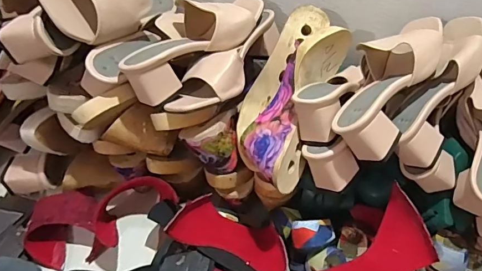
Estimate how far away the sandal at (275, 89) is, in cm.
54.1
